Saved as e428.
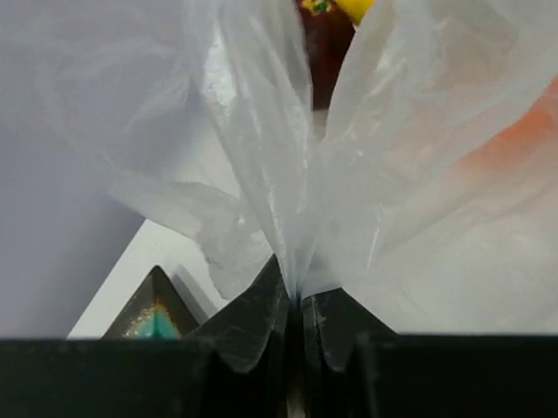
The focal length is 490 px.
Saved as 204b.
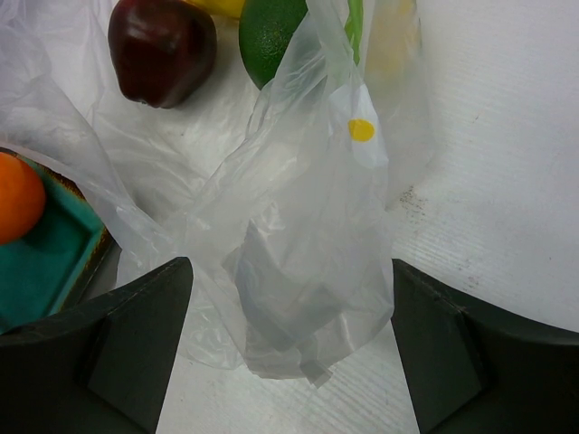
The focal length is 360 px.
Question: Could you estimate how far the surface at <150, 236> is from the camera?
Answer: 27.1 cm

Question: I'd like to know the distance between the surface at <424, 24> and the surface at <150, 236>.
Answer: 24.8 cm

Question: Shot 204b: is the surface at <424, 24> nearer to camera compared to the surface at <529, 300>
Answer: no

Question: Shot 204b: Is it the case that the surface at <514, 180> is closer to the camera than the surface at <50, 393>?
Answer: no

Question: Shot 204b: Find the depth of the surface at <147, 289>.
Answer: 10.6 cm

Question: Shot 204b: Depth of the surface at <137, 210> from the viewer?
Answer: 27.4 cm

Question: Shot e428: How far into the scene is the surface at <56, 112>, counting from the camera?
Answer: 49.5 cm

